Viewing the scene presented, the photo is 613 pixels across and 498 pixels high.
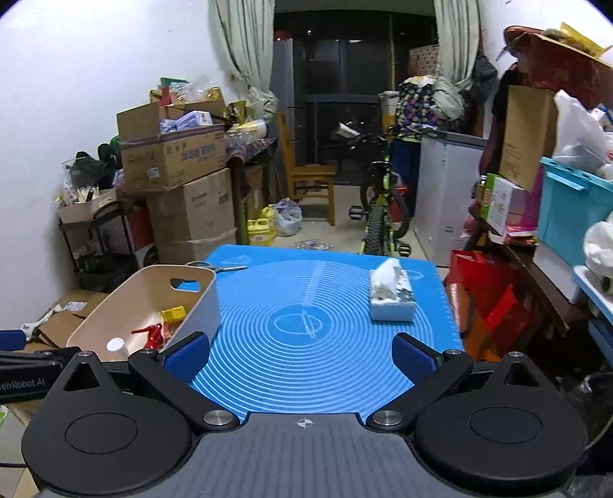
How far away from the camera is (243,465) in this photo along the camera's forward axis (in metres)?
0.043

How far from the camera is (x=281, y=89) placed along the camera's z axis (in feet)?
7.229

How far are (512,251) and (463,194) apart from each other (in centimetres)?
70.0

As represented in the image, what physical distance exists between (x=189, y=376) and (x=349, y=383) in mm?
398

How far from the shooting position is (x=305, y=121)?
2.942 metres

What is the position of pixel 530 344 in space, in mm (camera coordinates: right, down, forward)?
(726, 240, 686)

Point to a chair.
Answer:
(310, 180)

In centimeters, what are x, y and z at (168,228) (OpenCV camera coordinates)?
(-63.7, -19.1, 121.9)

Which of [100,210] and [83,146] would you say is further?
[83,146]

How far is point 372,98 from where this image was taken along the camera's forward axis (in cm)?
277.3

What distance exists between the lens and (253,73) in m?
1.756

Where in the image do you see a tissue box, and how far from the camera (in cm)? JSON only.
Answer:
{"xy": [391, 297], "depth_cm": 57.7}

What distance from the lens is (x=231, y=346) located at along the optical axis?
538 mm

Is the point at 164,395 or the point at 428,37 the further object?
the point at 428,37

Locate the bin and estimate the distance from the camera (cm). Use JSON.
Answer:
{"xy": [203, 303], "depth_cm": 48.2}

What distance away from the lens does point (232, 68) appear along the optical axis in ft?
5.790

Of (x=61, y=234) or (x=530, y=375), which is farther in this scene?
(x=61, y=234)

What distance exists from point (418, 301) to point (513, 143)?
88.8 centimetres

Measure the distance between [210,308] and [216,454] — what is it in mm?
500

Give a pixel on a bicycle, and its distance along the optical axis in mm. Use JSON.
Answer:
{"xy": [379, 215], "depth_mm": 1118}

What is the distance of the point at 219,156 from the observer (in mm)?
1319
